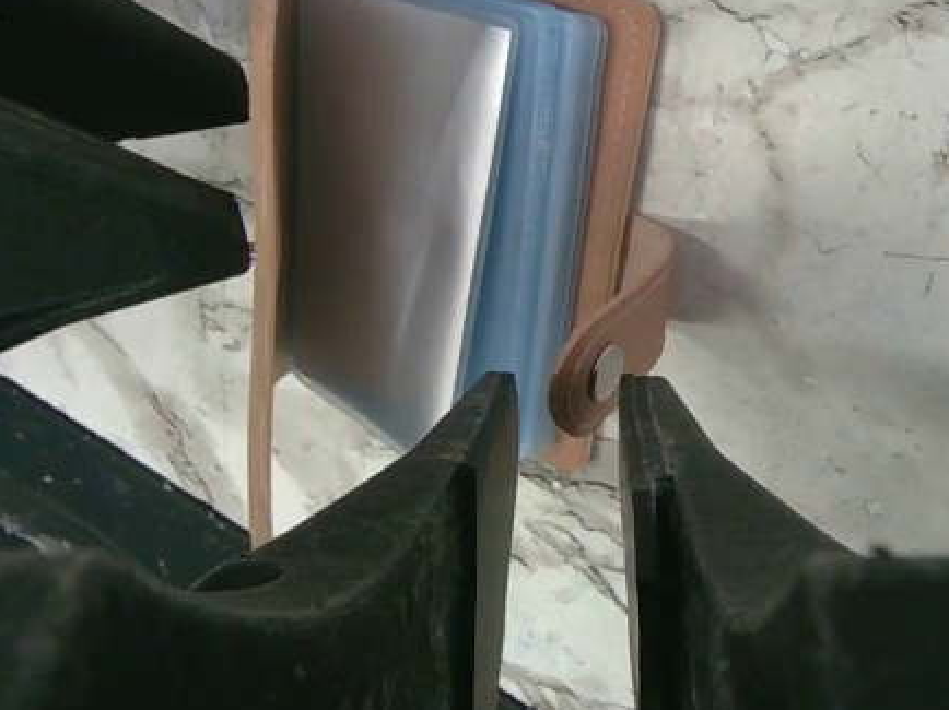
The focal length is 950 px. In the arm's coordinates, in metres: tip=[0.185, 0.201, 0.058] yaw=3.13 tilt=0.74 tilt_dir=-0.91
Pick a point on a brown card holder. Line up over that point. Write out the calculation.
Brown card holder: at (604, 317)
Spot straight below the gripper: (574, 390)
Offset right in the image ≈ 0.001 m
Offset up in the image ≈ 0.009 m
Image right, in the arm's axes = (cos(yaw), sin(yaw)) = (cos(3.13), sin(3.13)) = (-1.000, 0.012)
Image up, in the arm's axes = (-sin(yaw), cos(yaw)) = (-0.012, -1.000)
Move = offset right · image right + offset up · image up = 0.001 · (-1.000, 0.012) + 0.009 · (-0.012, -1.000) = (-0.001, -0.009) m
Goal = tip + move = (0.185, 0.201) + (-0.001, -0.009) = (0.184, 0.192) m
Length of the move = √((-0.001)² + (-0.009)²) = 0.009 m
Already lined up (within 0.02 m)? 0.009 < 0.02, so yes
